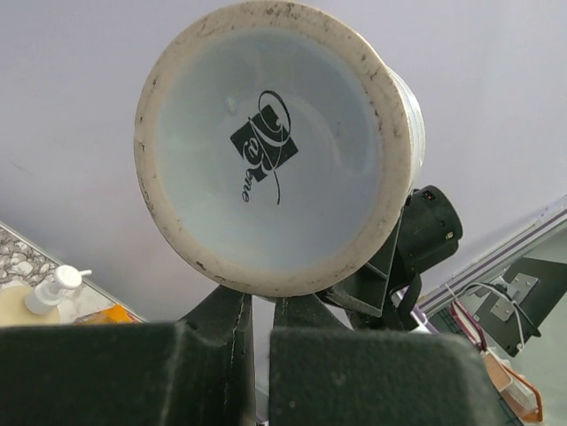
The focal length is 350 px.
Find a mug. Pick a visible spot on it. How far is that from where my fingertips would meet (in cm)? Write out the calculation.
Where the fingertips would meet: pixel (270, 261), depth ≈ 14.9 cm
Mug: pixel (280, 137), depth ≈ 8.4 cm
Forward = object depth - fingertip depth = 8.4 - 14.9 = -6.5 cm
Right of the fingertips ≈ 0.5 cm
Down from the fingertips ≈ -3.8 cm
Total distance = √(forward² + right² + down²) = √((-6.5)² + 0.5² + (-3.8)²) = 7.5 cm
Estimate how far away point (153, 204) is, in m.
0.088
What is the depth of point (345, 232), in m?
0.082
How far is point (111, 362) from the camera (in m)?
0.032
